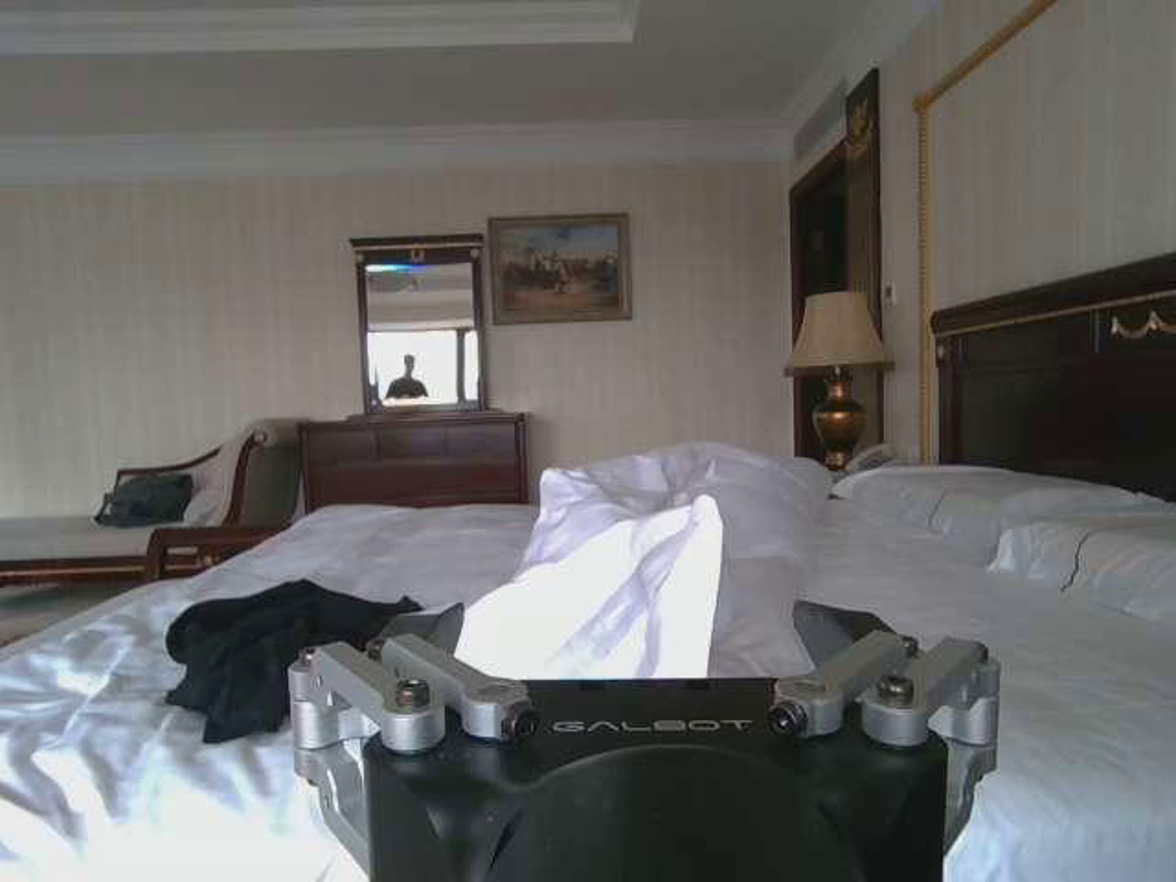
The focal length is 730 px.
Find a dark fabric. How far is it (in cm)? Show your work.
Position in the image: (144, 500)
Edge pixels: (103, 500), (190, 500)
Size in pixels = 190 - 103 = 87 px
Real size: about 42.1 cm
Distance from the camera = focal length * real size / size in pixels = 730 * 42.1 / 87 = 353.3 cm
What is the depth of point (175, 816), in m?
0.602
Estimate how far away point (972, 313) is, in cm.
225.9
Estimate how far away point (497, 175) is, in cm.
410.5
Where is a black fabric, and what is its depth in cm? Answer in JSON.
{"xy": [239, 644], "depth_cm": 80.5}
